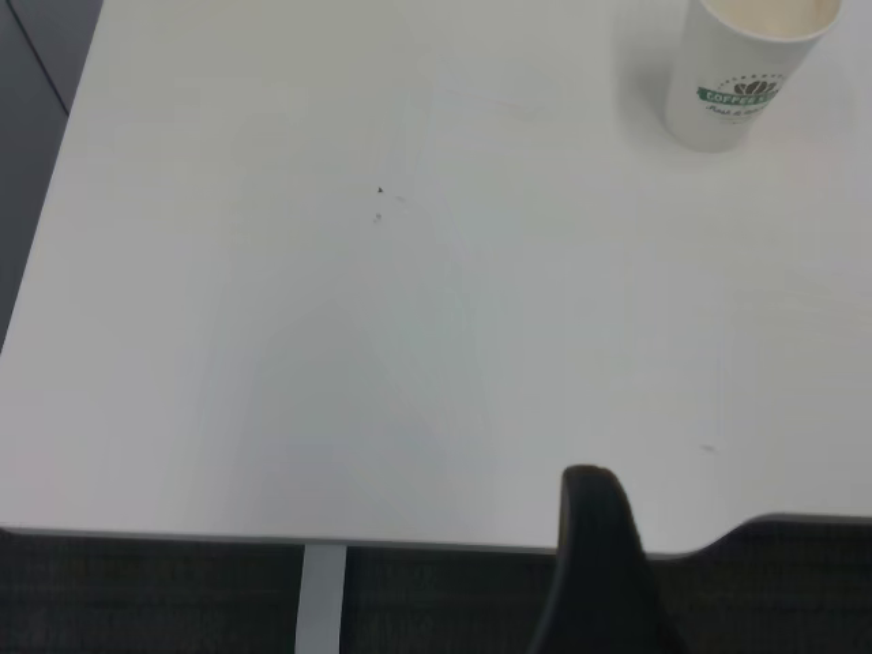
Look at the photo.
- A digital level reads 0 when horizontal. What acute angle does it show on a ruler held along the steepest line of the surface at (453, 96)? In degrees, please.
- 0 degrees
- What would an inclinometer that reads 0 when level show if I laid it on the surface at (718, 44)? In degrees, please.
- 86 degrees
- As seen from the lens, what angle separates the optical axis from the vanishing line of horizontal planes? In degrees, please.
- 63 degrees
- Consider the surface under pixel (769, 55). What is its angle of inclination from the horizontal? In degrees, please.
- 85 degrees
